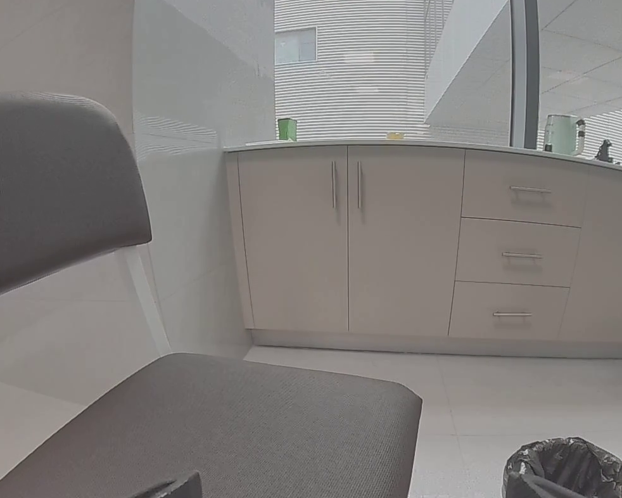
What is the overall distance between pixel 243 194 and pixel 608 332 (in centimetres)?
148.9

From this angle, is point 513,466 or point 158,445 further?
point 513,466

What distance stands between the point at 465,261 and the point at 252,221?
0.747m

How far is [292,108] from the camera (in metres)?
1.760

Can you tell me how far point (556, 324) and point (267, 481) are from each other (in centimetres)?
124.5

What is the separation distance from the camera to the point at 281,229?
1.157m

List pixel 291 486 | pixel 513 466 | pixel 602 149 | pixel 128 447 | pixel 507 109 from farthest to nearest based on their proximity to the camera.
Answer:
pixel 507 109, pixel 602 149, pixel 513 466, pixel 128 447, pixel 291 486

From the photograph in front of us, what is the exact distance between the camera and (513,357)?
1127 millimetres

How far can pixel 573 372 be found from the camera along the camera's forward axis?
978 mm

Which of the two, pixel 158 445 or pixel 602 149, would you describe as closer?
pixel 158 445

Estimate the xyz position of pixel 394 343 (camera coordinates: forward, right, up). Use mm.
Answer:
(1207, 323, -360)

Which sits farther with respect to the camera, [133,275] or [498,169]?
[498,169]

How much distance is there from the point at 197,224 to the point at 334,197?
0.435 metres

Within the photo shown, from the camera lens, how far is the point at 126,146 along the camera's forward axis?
1.355 feet

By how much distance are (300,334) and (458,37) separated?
1601 millimetres

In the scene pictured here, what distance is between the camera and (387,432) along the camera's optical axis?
0.874ft

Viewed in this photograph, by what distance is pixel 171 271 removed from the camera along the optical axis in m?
0.837

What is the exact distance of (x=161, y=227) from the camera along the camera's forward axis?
798mm

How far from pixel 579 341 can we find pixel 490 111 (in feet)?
3.838

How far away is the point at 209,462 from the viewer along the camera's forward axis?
0.237 metres

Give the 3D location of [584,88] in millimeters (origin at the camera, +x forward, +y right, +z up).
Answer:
(1280, 1321, 887)

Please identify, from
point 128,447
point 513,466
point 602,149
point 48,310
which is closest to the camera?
point 128,447

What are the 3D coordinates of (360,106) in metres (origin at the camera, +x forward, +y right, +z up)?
(1.668, 0.238, 0.743)
